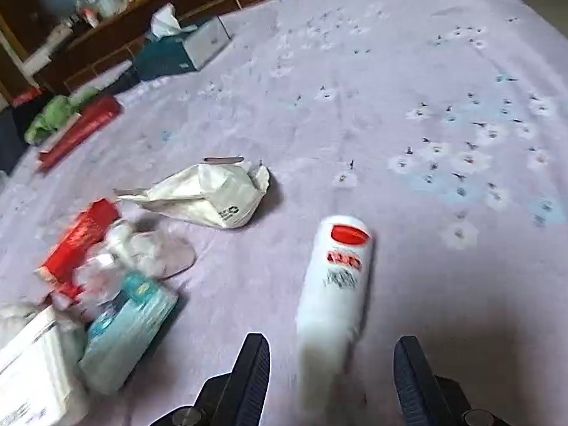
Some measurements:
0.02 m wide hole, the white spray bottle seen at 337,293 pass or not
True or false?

False.

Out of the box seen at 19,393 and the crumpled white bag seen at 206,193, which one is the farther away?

The crumpled white bag.

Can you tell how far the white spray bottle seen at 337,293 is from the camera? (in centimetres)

17.1 cm.

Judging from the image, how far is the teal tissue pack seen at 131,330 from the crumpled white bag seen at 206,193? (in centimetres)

9.6 cm.

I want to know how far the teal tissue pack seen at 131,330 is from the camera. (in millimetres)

200 mm.

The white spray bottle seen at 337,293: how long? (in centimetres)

10.0 cm.

